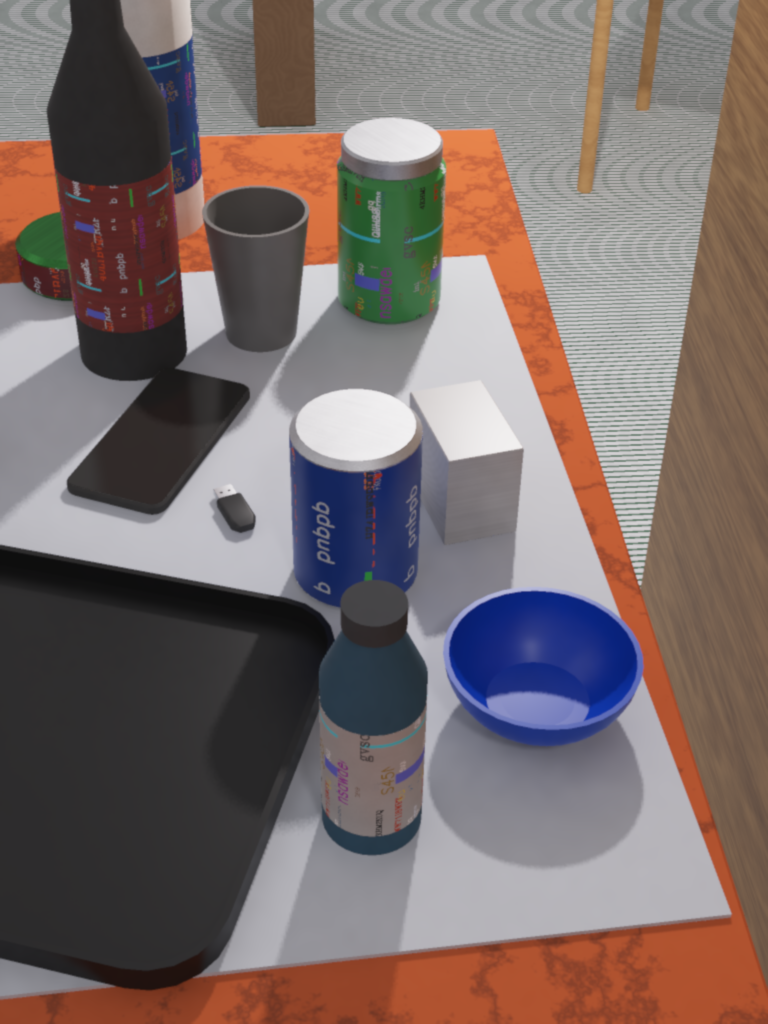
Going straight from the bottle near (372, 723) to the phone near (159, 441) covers 14 inches.
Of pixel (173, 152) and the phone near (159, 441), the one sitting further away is pixel (173, 152).
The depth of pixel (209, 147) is 52 inches.
